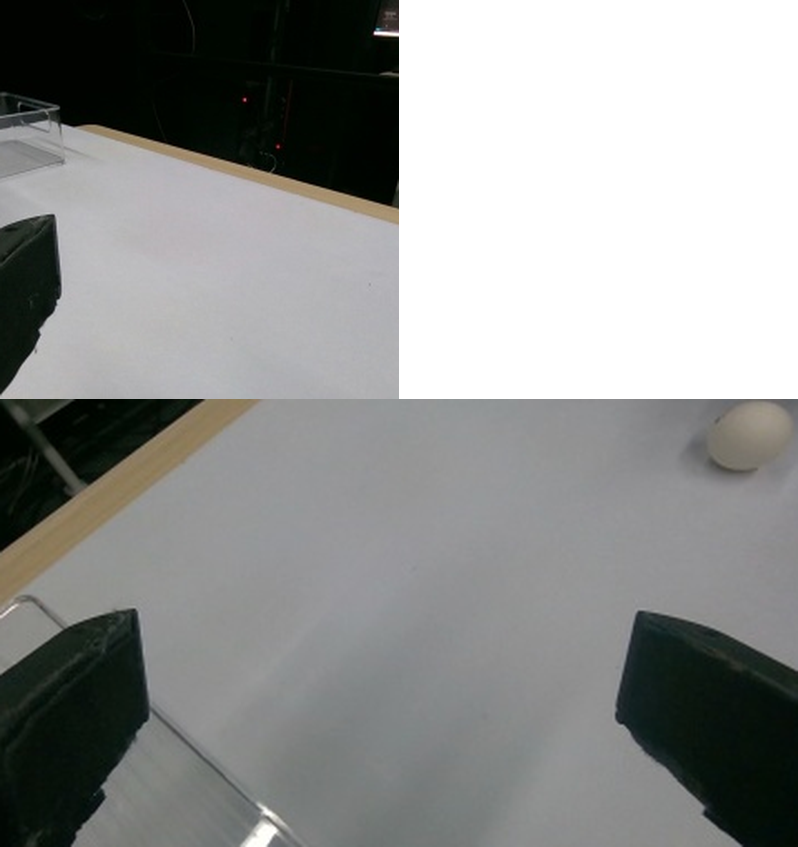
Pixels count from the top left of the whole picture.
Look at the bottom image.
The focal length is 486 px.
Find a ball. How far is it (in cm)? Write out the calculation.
Position in the image: (750, 435)
Endpoints: (749, 402), (749, 471)
Size in the image = 471 − 402 = 69 px
Actual size ≈ 4.0 cm
Distance from the camera = focal length × actual size / size in the image = 486 × 4.0 / 69 = 28.2 cm
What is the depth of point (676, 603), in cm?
26.5
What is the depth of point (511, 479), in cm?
34.5
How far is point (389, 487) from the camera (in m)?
0.36
